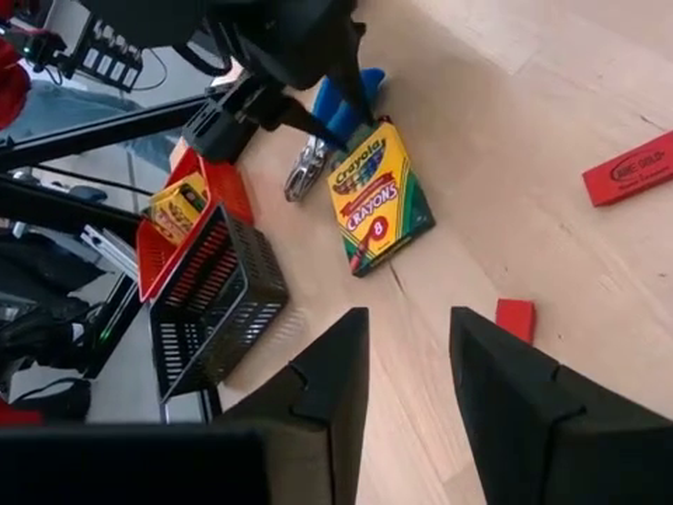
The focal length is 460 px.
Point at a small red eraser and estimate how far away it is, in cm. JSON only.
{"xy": [670, 156], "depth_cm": 20.9}
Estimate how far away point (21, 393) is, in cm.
291.6
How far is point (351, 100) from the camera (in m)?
0.348
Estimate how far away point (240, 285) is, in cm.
45.7
